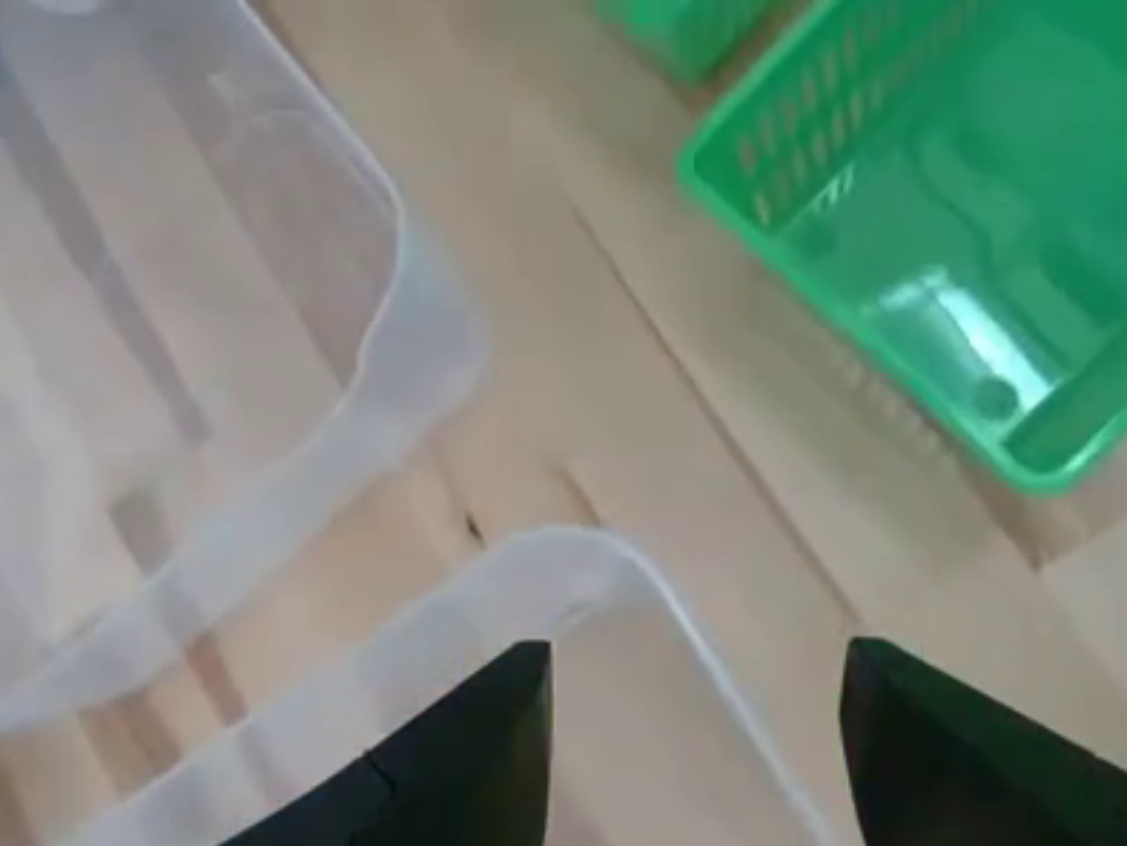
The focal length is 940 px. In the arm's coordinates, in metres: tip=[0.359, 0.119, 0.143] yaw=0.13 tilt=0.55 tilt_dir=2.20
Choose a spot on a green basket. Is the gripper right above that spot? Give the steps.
Green basket: pixel (1033, 176)
Where the gripper would land: (815, 660)
Gap right in the image ≈ 0.061 m
Gap up in the image ≈ 0.130 m
Image right, in the arm's axes = (cos(yaw), sin(yaw)) = (cos(0.13), sin(0.13)) = (0.992, 0.130)
Image up, in the arm's axes = (-sin(yaw), cos(yaw)) = (-0.130, 0.992)
Move = gap right × image right + gap up × image up = 0.061 × (0.992, 0.130) + 0.130 × (-0.130, 0.992) = (0.044, 0.137) m
Target = tip + move = (0.359, 0.119) + (0.044, 0.137) = (0.403, 0.256) m
Length of the move = √(0.044² + 0.137²) = 0.144 m
Lined up (within 0.02 m)? 0.144 ≥ 0.02, so no
